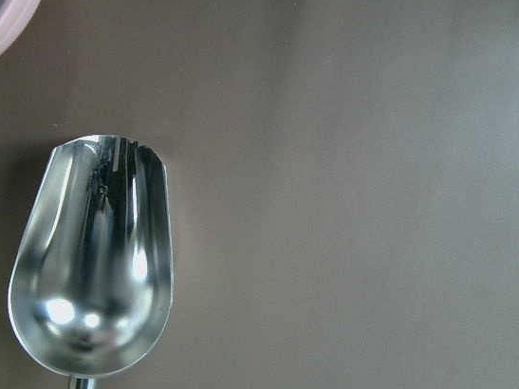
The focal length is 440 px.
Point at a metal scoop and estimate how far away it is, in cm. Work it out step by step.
Pixel: (92, 284)
Opposite edges: (69, 378), (129, 140)
Span in the image = sqrt((129 - 69)^2 + (378 - 140)^2) = 245 px
Actual span: about 14.9 cm
Depth = focal length * actual span / span in the image = 440 * 14.9 / 245 = 26.8 cm
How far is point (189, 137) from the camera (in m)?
0.291
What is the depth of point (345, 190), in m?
0.303
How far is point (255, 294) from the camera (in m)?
0.313
